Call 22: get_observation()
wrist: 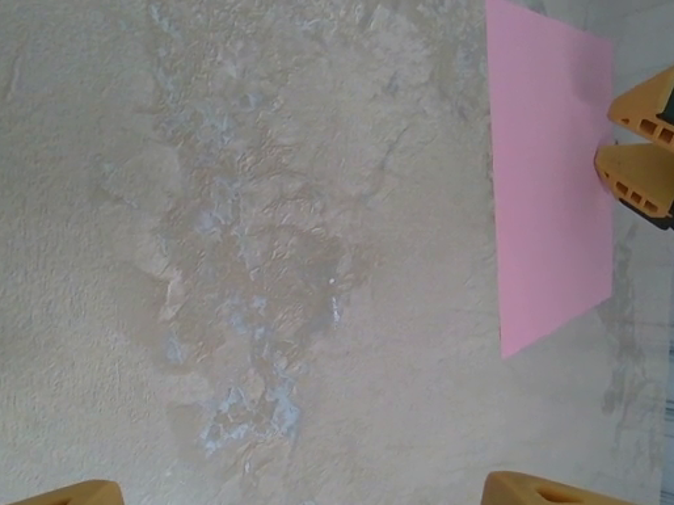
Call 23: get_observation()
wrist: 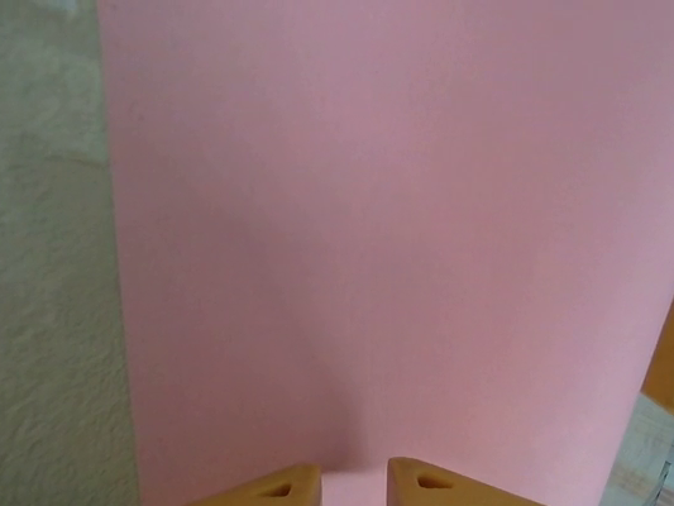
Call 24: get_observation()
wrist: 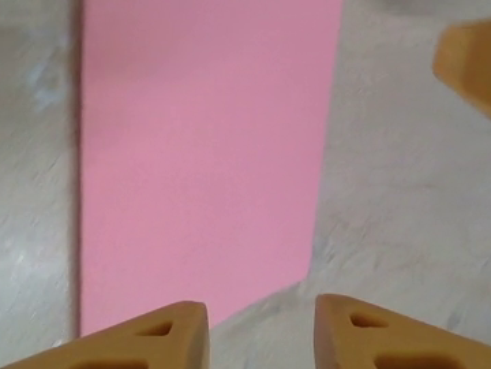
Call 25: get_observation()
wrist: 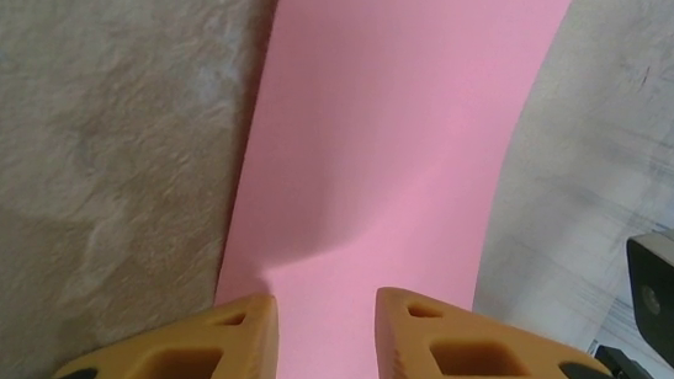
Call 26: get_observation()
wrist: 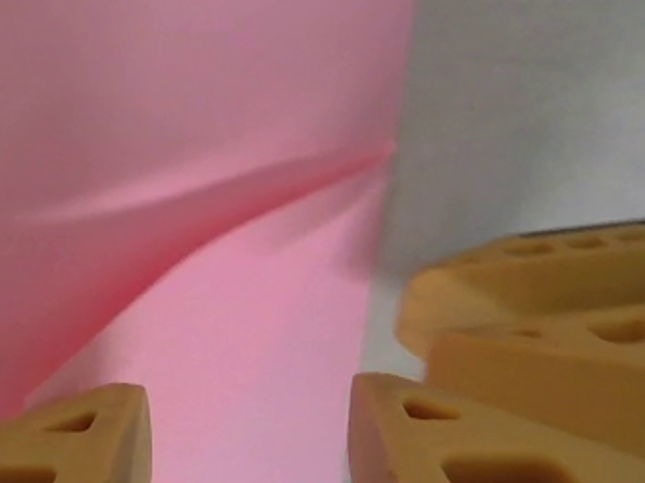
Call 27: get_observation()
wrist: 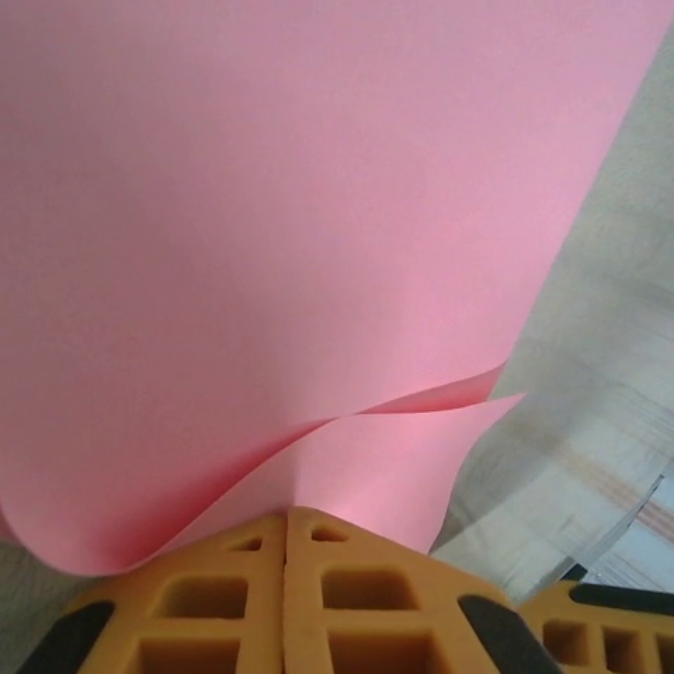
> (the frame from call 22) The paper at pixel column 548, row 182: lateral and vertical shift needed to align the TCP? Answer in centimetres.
Along its own axes, the gripper should go toward the paper at pixel column 548, row 182 by 15.9 cm to the right and 0.3 cm up.
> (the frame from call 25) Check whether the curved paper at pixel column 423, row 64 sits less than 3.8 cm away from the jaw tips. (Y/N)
N
